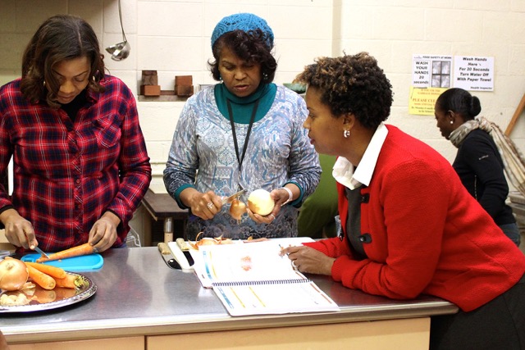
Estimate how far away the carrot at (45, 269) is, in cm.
162.0
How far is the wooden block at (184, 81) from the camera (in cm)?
387.5
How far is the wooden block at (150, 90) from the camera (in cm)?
381.2
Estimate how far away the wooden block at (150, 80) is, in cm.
382.0
